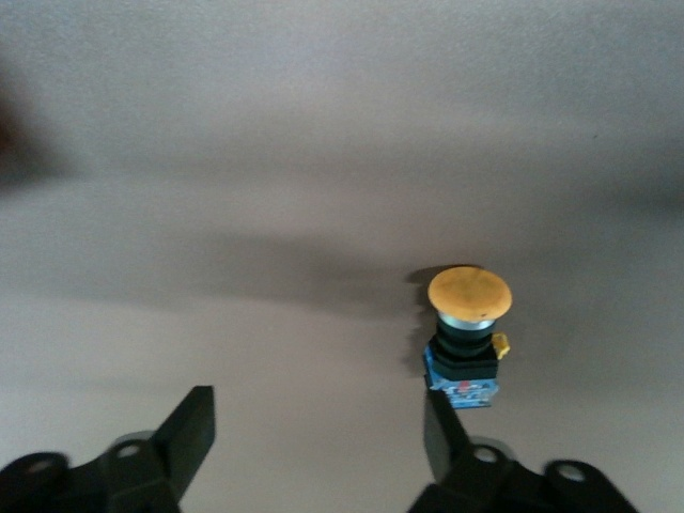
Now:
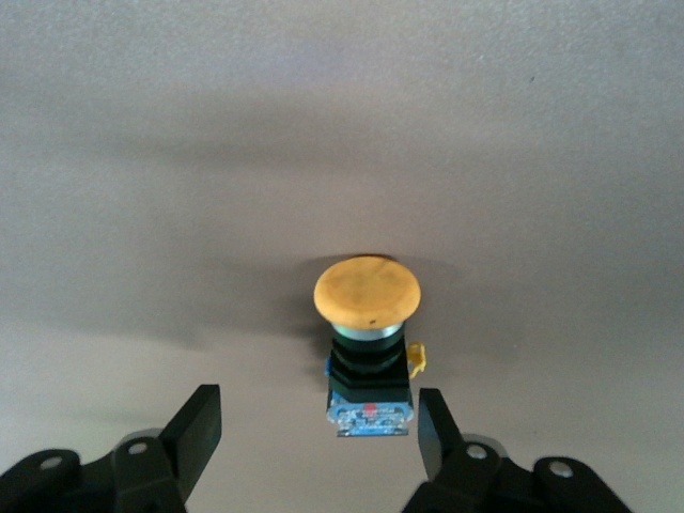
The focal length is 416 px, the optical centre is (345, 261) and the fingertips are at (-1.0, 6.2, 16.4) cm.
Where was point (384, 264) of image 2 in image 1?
[478, 272]
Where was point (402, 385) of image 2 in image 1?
[491, 365]
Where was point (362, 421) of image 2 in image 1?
[457, 396]
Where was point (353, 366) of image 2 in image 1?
[455, 350]
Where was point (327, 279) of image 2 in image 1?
[439, 284]
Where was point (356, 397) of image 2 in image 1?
[455, 376]
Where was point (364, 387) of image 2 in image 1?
[463, 367]
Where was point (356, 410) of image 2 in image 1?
[453, 387]
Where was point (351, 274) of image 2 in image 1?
[456, 280]
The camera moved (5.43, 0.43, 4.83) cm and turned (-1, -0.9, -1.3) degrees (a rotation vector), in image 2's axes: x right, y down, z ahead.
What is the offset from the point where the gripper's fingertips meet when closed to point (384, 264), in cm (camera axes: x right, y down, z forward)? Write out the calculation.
In image 1: (478, 272)
Lens distortion: small
With the camera's turn undone = (478, 272) rotated by (1, 0.9, 1.3) degrees = (485, 268)
Parallax in x = 485 - 384 = 101 px
Pixels from centre = 485 - 345 = 140 px
Depth = (focal length * move right - pixels from centre * move ahead) / parallax = (416 * 5.43 - 140 * 4.83) / 101 = (2258.88 - 676.2) / 101 = 1582.68 / 101 = 15.7 cm
Right of the camera = (x - centre x) * depth / focal length = (384 - 345) * 15.7 / 416 = 1.5 cm
Down from the camera = (y - centre y) * depth / focal length = (264 - 261) * 15.7 / 416 = 0.1 cm
From the fingertips = (right, down, depth) - fingertips = (1.5, 0.1, 15.7) - (-1.0, 6.2, 16.4) = (2.5, -6.1, -0.7) cm
Between the fingers? no
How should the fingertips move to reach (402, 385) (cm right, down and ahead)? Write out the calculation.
In image 1: (491, 365)
Lens distortion: small
With the camera's turn undone = (491, 365) rotated by (1, 0.9, 1.3) degrees = (495, 361)
Parallax in x = 495 - 402 = 93 px
Pixels from centre = 495 - 345 = 150 px
Depth = (focal length * move right - pixels from centre * move ahead) / parallax = (416 * 5.43 - 150 * 4.83) / 93 = (2258.88 - 724.5) / 93 = 1534.38 / 93 = 16.5 cm
Right of the camera = (x - centre x) * depth / focal length = (402 - 345) * 16.5 / 416 = 2.3 cm
Down from the camera = (y - centre y) * depth / focal length = (385 - 261) * 16.5 / 416 = 4.9 cm
From the fingertips = (right, down, depth) - fingertips = (2.3, 4.9, 16.5) - (-1.0, 6.2, 16.4) = (3.3, -1.3, 0.1) cm
Between the fingers? maybe
